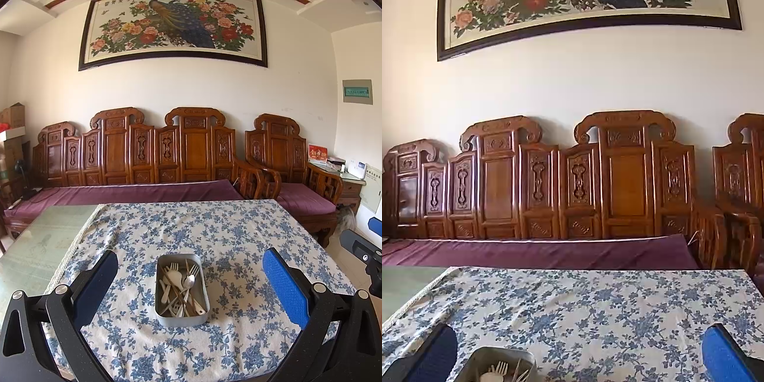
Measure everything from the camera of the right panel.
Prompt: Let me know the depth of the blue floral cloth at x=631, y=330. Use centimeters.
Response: Maybe 59.4 centimeters.

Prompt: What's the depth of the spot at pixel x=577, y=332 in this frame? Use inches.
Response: The depth is 23.8 inches.

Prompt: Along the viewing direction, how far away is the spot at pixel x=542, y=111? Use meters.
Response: 1.663 meters or so.

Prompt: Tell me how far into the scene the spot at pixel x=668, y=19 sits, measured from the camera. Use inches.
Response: Close to 55.5 inches.

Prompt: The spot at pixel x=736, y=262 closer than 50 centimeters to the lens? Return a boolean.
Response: False

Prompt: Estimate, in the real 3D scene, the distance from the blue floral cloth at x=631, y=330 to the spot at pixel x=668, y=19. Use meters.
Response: ~1.542 meters

